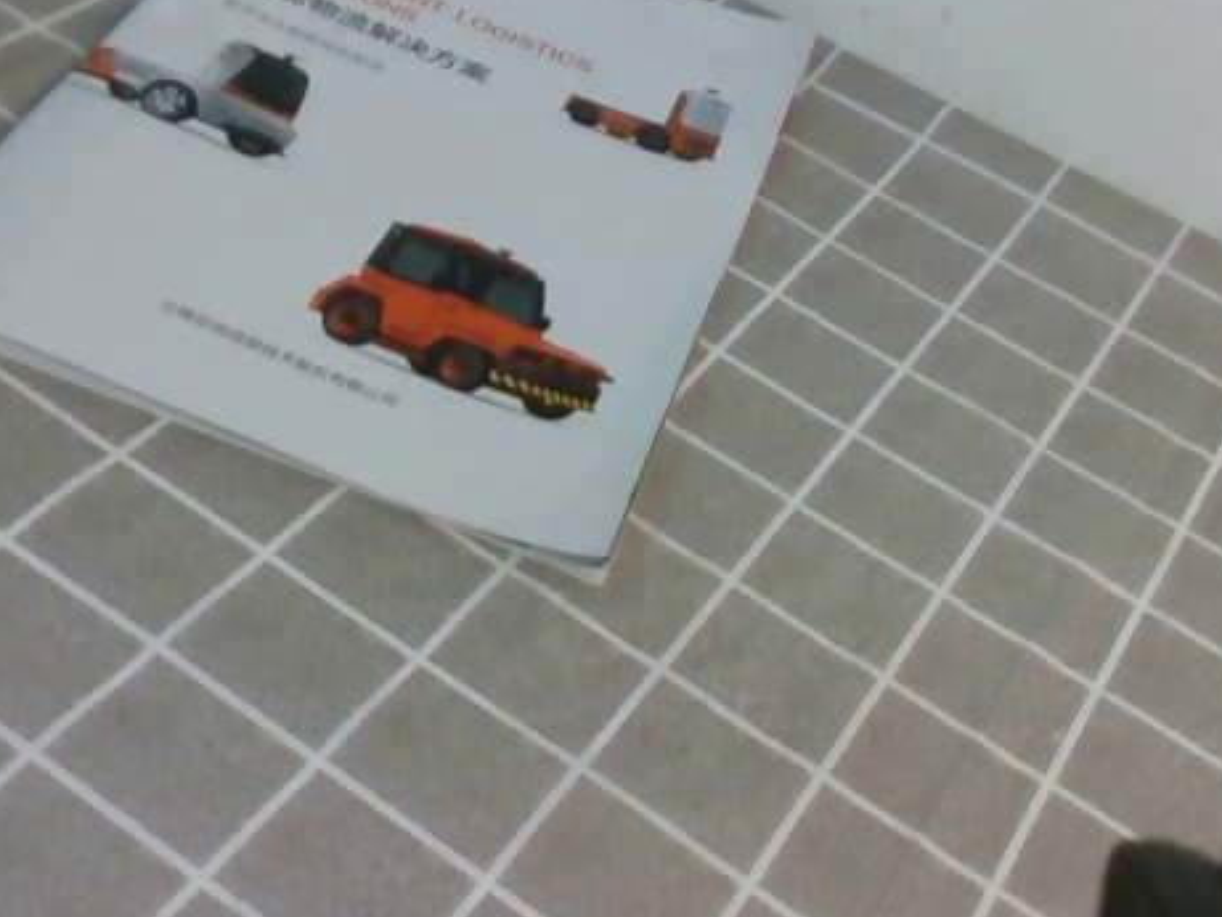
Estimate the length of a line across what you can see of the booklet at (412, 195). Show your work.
Actual size ≈ 21.0 cm
Edge pixels: (78, 67), (704, 307)
Apparent size = sqrt((704 - 78)^2 + (307 - 67)^2) = 670 px
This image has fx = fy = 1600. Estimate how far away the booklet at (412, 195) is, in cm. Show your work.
Distance = focal length * actual size / apparent size = 1600 * 21.0 / 670 = 50.1 cm
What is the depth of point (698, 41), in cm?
60.0
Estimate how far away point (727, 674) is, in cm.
41.2
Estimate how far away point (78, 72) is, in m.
0.507
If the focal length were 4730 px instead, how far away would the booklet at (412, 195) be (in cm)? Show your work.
Distance = focal length * actual size / apparent size = 4730 * 21.0 / 670 = 148.3 cm
